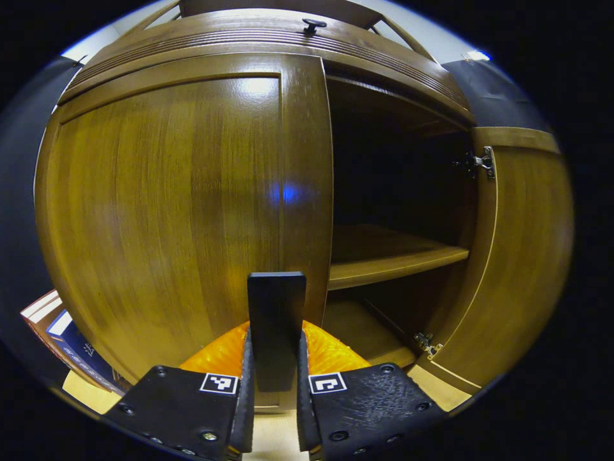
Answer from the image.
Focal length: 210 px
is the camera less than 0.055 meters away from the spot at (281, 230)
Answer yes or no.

no

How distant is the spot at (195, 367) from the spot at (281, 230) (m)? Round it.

0.10 meters

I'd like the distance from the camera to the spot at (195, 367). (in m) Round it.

0.07 meters

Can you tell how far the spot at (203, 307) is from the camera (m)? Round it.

0.13 meters

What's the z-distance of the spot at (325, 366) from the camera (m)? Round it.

0.08 meters

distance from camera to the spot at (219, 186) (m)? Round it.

0.11 meters

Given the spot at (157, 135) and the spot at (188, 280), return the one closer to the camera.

the spot at (157, 135)

